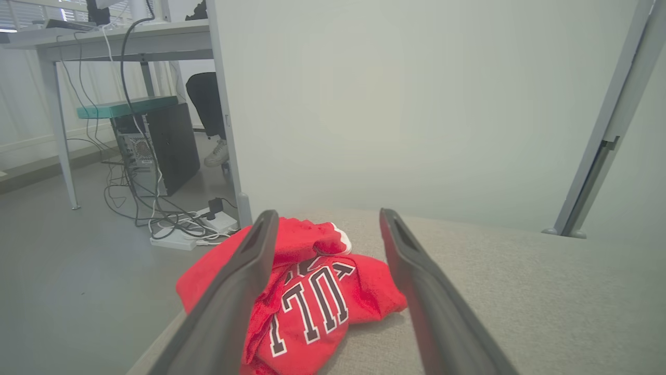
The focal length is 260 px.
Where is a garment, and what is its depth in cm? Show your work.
Pixel: (202, 82)
Opposite edges: (200, 73), (209, 136)
Size in pixels = sqrt((209 - 200)**2 + (136 - 73)**2) = 64 px
Physical size ~ 34.7 cm
Distance from the camera = focal length * physical size / size in pixels = 260 * 34.7 / 64 = 141.0 cm
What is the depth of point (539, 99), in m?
0.579
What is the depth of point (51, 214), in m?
1.257
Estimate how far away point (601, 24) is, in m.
0.491
